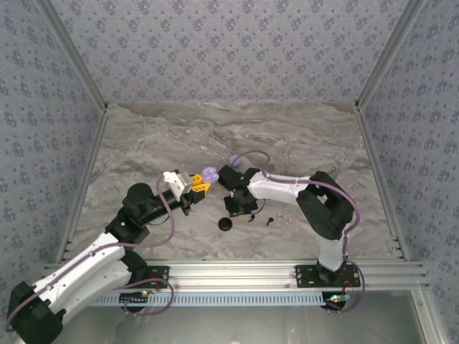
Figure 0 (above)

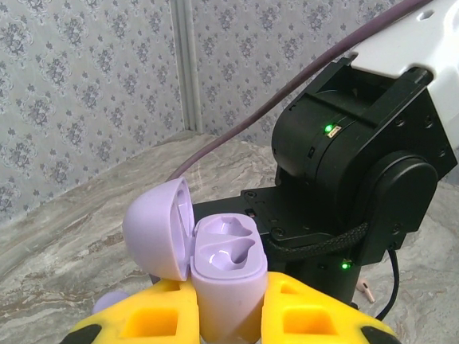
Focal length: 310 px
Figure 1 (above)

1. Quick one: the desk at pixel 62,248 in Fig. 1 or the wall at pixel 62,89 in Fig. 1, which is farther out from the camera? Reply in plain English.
Of the two, the wall at pixel 62,89 in Fig. 1 and the desk at pixel 62,248 in Fig. 1, the farther is the wall.
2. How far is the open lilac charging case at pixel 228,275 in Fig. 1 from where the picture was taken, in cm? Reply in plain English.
By my estimate, the open lilac charging case at pixel 228,275 in Fig. 1 is 7.0 centimetres from the camera.
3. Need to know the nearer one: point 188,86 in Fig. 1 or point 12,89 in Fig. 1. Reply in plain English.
Of point 188,86 in Fig. 1 and point 12,89 in Fig. 1, the camera is closer to point 12,89 in Fig. 1.
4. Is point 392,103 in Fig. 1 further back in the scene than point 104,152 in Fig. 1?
nope
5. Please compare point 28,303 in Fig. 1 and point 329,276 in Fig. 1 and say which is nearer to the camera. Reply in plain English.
Of point 28,303 in Fig. 1 and point 329,276 in Fig. 1, the shallower in depth is point 329,276 in Fig. 1.
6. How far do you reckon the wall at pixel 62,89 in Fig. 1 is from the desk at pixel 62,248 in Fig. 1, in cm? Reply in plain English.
In the real scene, the wall at pixel 62,89 in Fig. 1 and the desk at pixel 62,248 in Fig. 1 are separated by 31.4 centimetres, point to point.
